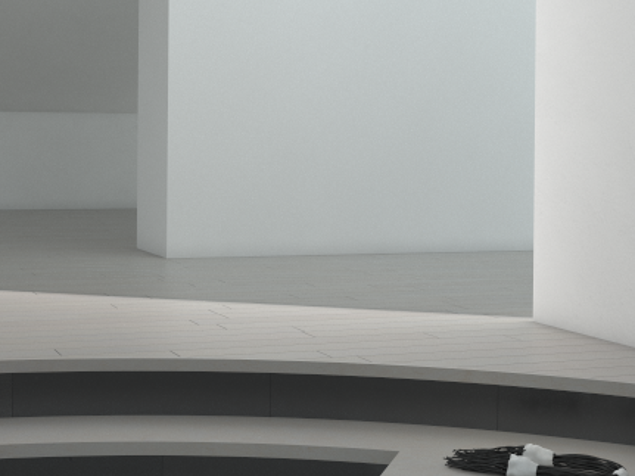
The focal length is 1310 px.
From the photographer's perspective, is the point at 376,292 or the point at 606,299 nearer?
the point at 606,299

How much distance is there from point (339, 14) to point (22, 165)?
17.4 feet

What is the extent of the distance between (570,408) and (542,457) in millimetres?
384

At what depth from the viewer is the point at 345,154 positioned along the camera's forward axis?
25.2 ft

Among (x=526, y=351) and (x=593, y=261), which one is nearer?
(x=526, y=351)

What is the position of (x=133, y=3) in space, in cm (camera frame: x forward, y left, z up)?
(1101, 158, 200)

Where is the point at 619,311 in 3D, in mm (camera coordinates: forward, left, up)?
(4436, -1005, -242)

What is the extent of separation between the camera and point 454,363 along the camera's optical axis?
157 inches

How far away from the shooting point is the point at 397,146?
7.79 m

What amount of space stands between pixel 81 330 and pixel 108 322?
233 mm

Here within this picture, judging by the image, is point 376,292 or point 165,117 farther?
point 165,117

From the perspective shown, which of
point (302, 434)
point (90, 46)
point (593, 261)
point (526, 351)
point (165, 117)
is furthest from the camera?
point (90, 46)

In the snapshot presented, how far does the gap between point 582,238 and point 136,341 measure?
1592 mm

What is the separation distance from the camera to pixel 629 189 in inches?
172

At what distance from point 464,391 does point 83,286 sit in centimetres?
248

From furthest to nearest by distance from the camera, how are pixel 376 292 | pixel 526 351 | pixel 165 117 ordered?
pixel 165 117 > pixel 376 292 > pixel 526 351

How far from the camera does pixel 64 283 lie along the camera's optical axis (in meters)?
5.99

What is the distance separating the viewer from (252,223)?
7.49m

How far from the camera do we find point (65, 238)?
869 cm

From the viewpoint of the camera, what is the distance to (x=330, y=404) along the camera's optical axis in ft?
13.1

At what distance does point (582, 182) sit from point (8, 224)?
6257mm

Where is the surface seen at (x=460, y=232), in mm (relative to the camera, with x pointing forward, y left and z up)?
(7984, -864, 39)

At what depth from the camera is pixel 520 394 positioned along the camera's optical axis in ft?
12.6
